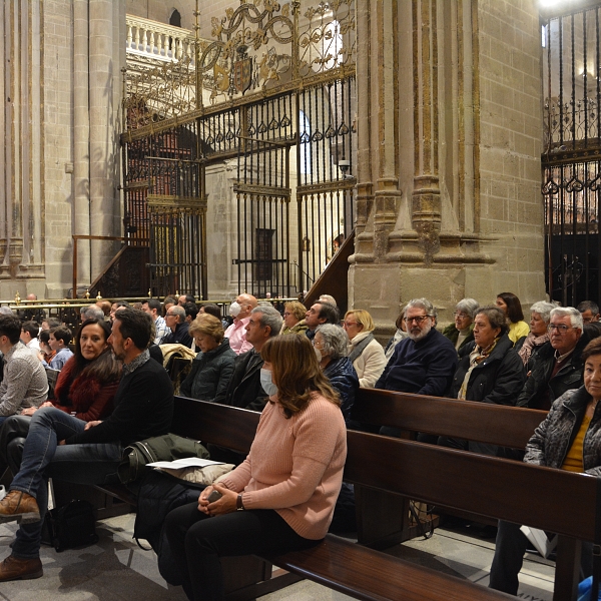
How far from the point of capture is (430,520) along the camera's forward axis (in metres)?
4.19

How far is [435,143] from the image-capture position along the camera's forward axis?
24.9 ft

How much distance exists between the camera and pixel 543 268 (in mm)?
8797

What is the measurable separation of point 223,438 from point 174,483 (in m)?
0.50

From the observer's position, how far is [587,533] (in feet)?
8.19

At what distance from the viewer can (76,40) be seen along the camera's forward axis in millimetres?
14734

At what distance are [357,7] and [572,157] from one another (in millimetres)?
2993

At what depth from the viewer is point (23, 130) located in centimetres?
1495

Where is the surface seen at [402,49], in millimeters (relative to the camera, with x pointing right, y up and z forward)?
(1076, 2654, 7727)

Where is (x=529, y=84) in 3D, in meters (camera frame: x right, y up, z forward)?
(2.75, 2.60, 8.78)

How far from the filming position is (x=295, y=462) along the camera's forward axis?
2908mm

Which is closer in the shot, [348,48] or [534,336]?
[534,336]

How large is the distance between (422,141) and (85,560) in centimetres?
529

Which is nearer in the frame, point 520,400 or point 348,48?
point 520,400

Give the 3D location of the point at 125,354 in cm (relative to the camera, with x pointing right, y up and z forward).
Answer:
(-98, -30, 407)

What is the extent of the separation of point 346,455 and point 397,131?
5330 mm

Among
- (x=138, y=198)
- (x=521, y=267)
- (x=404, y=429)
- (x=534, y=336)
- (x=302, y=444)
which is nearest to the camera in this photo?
(x=302, y=444)

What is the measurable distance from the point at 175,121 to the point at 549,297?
797 cm

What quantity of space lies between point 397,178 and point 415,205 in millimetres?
382

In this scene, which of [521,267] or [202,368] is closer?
[202,368]

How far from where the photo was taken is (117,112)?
49.5 feet

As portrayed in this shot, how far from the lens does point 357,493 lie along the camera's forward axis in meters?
3.79

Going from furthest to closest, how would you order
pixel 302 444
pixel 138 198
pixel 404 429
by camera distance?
1. pixel 138 198
2. pixel 404 429
3. pixel 302 444
